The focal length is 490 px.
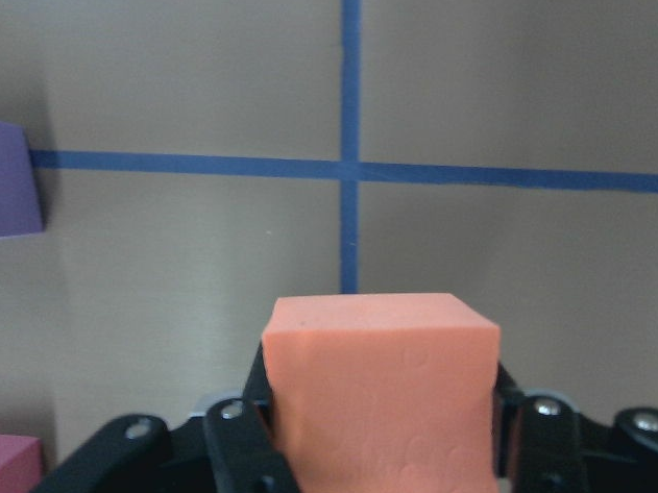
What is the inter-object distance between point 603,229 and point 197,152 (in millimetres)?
219

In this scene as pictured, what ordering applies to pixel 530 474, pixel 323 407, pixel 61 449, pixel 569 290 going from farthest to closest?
pixel 61 449, pixel 569 290, pixel 323 407, pixel 530 474

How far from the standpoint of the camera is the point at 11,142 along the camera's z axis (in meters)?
0.261

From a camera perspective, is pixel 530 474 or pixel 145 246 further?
pixel 145 246

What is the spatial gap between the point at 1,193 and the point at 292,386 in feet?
0.693

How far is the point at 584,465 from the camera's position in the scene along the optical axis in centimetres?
8.4

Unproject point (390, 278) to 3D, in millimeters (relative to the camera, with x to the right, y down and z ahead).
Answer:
(33, 18, 265)

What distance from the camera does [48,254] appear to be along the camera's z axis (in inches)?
10.98

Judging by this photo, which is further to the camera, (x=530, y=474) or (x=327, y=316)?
(x=327, y=316)

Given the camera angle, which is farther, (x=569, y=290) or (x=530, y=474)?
(x=569, y=290)

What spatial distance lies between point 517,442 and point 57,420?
0.282 metres

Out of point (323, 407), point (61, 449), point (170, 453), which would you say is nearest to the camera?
point (170, 453)

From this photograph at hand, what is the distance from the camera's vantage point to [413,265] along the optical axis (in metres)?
0.263

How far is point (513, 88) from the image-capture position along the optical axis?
0.814 feet

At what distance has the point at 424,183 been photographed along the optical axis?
0.844 feet

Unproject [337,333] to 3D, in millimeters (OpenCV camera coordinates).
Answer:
(2, 22, 123)

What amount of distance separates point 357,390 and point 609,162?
0.202 metres

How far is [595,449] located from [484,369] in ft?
0.097

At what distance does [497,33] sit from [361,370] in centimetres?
20.2

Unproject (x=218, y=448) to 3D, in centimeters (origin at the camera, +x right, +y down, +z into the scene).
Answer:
(-2.1, 3.9, 9.5)

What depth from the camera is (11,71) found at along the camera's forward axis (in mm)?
269

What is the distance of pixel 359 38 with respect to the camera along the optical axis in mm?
252

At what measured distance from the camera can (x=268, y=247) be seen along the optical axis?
268mm
